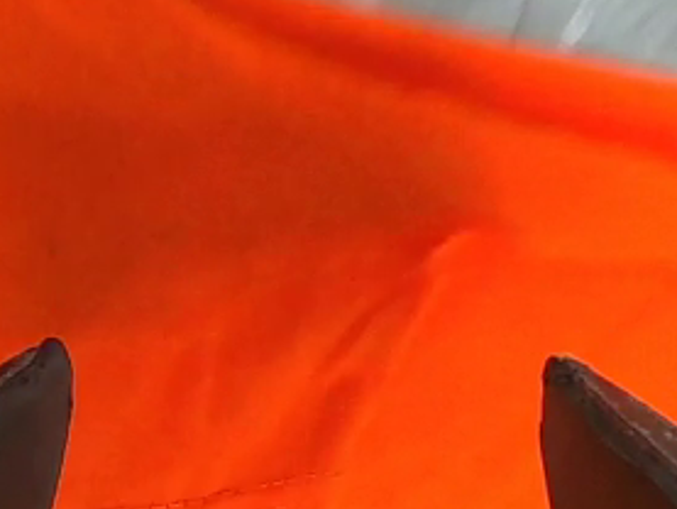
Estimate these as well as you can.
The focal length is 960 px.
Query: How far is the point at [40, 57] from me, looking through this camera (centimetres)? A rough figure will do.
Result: 17 cm
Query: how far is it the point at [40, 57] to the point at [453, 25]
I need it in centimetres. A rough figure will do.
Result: 9 cm
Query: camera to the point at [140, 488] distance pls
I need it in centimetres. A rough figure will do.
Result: 21 cm
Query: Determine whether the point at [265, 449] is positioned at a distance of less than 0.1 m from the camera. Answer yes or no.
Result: No
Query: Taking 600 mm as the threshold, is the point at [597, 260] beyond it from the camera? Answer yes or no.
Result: No
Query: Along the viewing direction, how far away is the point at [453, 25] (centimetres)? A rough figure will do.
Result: 20 cm
